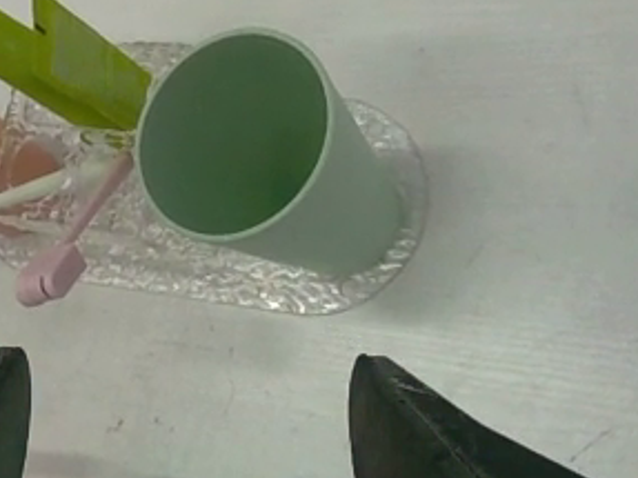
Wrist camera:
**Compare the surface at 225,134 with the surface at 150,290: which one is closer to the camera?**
The surface at 225,134.

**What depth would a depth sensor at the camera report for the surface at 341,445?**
431 mm.

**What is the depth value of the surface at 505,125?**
441 mm.

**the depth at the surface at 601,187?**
417 mm.

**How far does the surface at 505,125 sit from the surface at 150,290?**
210 mm.

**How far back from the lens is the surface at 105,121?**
427 mm.

